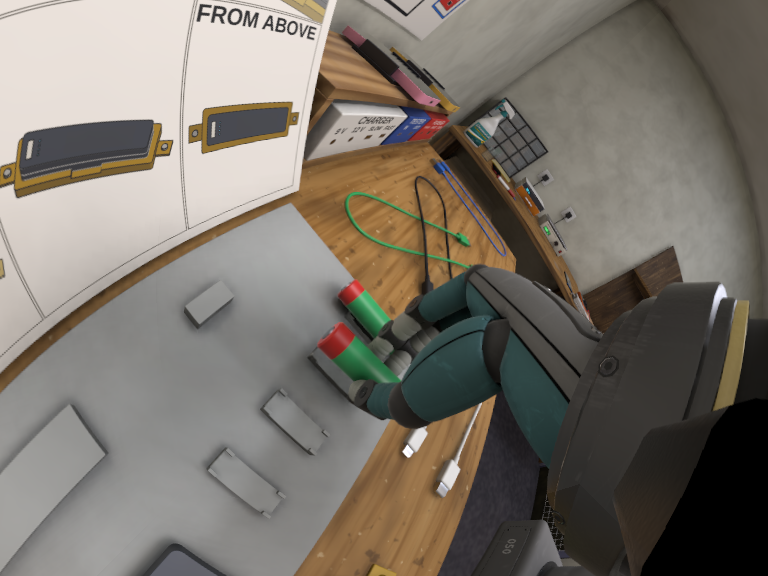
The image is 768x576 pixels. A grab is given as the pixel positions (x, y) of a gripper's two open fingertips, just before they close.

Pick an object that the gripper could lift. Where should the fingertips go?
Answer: [[273, 449], [312, 399]]

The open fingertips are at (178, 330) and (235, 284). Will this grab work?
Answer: Yes

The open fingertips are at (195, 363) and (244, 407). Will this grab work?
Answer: No

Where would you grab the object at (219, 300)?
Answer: [[189, 282], [228, 331]]

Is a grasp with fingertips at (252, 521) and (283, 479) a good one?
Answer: Yes

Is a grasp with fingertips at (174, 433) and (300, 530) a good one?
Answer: Yes

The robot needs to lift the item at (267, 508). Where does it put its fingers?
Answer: [[222, 509], [266, 456]]

